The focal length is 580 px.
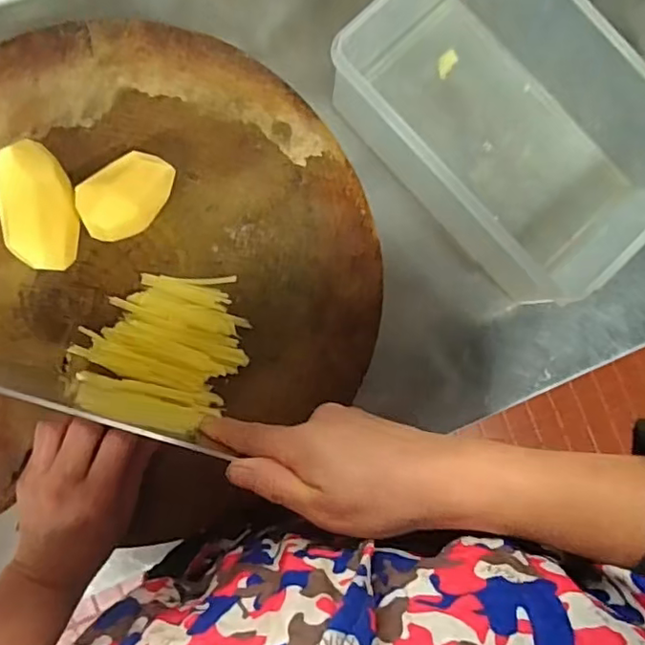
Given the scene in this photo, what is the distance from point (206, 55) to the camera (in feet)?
1.544

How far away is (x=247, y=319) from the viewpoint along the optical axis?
45.1 cm

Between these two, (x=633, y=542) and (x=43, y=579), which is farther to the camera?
(x=43, y=579)

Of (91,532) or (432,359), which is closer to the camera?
(91,532)

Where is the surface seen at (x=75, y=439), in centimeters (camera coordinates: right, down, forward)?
(-16.0, 7.6, 37.1)

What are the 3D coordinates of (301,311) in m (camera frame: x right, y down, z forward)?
(-0.017, -0.009, 0.460)

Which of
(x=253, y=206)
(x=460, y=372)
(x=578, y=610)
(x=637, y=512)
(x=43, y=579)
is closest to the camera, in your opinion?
(x=578, y=610)

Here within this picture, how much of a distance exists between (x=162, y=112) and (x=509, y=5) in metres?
0.351

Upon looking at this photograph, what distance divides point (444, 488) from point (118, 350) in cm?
25.9

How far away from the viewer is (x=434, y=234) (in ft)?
1.873

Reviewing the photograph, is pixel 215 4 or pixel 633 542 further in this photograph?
pixel 215 4

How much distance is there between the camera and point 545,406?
2.072 ft

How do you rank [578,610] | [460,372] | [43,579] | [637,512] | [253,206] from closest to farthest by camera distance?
1. [578,610]
2. [637,512]
3. [43,579]
4. [253,206]
5. [460,372]

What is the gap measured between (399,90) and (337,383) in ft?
1.018

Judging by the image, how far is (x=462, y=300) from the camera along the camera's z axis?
0.565 metres

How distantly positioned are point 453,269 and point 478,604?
1.266 feet

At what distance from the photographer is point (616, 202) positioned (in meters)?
0.595

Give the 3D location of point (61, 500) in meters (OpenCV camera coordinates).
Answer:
(-0.168, 0.115, 0.368)

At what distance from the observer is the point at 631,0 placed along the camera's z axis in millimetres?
626

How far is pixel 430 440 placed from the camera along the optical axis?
0.300 metres

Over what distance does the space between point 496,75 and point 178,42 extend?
324 millimetres

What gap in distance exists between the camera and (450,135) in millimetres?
586

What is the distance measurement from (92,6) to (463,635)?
61.1 centimetres
